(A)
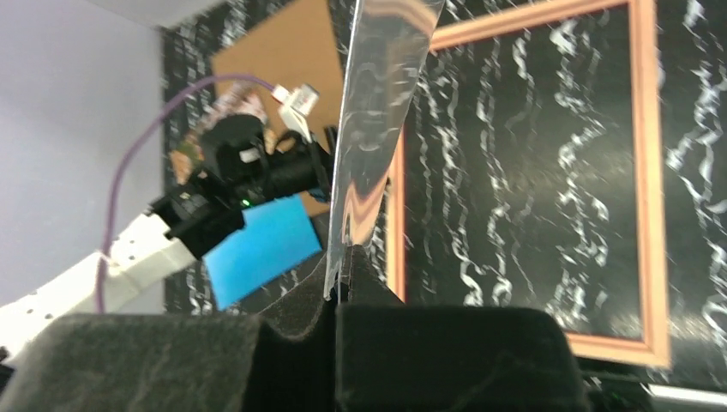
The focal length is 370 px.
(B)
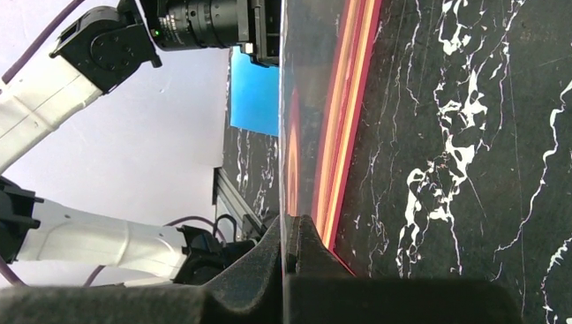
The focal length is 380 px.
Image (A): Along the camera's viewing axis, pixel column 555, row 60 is 19 inches out.
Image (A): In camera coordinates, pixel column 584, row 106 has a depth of 18 inches.
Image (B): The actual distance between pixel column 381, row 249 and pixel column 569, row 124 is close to 8 inches.
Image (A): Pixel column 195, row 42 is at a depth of 33 inches.
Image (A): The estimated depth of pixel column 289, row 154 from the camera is 19 inches.
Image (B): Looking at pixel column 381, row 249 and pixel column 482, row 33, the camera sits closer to pixel column 482, row 33.
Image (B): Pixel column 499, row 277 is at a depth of 10 inches.
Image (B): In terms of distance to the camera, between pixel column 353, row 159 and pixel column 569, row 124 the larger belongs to pixel column 353, row 159.
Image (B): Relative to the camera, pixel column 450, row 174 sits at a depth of 11 inches.
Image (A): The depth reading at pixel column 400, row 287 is 22 inches.
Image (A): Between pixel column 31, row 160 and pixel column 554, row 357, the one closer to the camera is pixel column 554, row 357.
